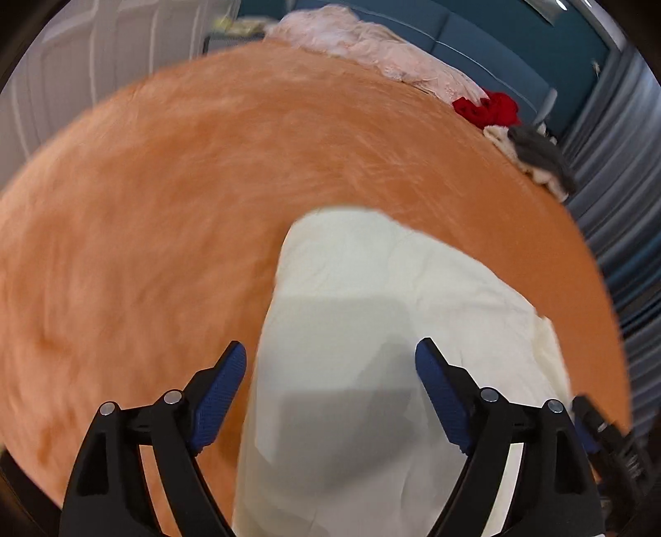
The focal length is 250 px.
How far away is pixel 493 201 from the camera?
44.0 cm

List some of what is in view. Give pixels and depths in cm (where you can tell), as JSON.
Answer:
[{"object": "orange plush blanket", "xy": [173, 215], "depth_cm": 20.4}, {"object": "cream padded jacket", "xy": [372, 313], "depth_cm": 15.0}, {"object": "red garment", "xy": [488, 108], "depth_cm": 90.5}, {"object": "pale pink quilt", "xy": [372, 49]}]

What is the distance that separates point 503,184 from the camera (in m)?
0.541

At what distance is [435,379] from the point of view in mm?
92

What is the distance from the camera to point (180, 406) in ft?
0.207

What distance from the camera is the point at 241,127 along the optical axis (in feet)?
1.014

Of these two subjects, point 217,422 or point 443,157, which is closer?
point 217,422

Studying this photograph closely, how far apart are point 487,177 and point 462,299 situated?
515 mm

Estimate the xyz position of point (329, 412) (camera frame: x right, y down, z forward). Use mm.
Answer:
(-1, 66, 113)

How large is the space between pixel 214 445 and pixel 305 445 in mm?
71

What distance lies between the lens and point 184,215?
0.682 feet

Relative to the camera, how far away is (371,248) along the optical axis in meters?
0.181

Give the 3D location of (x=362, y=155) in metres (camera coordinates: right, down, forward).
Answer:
(0.048, -0.184, 0.354)

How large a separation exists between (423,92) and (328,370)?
50.32 inches

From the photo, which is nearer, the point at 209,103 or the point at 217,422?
the point at 217,422

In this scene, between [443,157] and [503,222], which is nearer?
[503,222]

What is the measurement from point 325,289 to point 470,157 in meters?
0.628

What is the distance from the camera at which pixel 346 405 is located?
11.6 cm
